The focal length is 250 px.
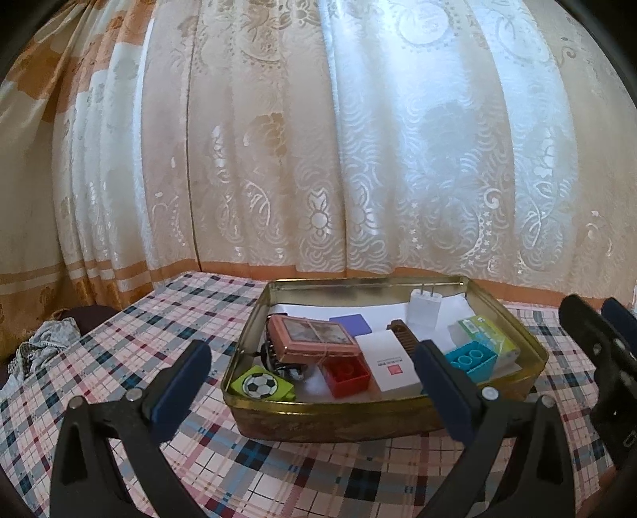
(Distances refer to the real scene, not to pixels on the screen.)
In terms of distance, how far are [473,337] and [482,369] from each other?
69 mm

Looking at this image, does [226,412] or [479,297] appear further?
[479,297]

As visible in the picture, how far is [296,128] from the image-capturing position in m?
0.313

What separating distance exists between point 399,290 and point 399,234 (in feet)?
0.313

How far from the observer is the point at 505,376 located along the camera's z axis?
0.126m

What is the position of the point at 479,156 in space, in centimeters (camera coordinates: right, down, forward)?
(23.0, -15.8, 24.7)

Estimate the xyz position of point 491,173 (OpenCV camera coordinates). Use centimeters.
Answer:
(24.7, -13.6, 24.6)

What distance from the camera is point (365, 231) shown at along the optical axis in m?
0.344

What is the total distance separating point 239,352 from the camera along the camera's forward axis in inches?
7.34

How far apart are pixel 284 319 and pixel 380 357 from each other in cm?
9.2

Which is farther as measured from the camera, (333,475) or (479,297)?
(479,297)

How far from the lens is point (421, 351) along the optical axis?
9.5 centimetres

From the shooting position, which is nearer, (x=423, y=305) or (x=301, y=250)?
(x=423, y=305)

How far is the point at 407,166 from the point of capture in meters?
0.327

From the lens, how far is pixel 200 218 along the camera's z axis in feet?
1.440

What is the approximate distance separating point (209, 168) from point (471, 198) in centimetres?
43.6

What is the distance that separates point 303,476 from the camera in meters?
0.125

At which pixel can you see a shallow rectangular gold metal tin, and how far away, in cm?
(382, 418), 13.5 cm
